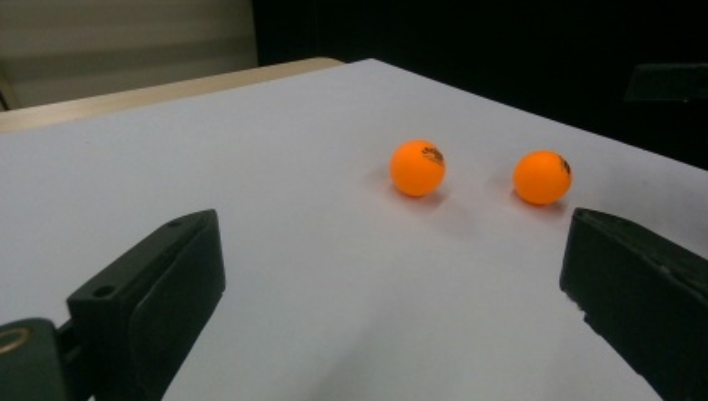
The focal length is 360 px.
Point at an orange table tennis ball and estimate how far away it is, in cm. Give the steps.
Pixel: (416, 159)
Edge pixels: (397, 187), (436, 148)
Apparent size = sqrt((436 - 397)^2 + (187 - 148)^2) = 55 px
Real size: about 3.8 cm
Depth = focal length * real size / apparent size = 360 * 3.8 / 55 = 24.9 cm
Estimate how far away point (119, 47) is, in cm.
124.8
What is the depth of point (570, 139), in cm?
39.2
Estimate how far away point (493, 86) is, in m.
0.862
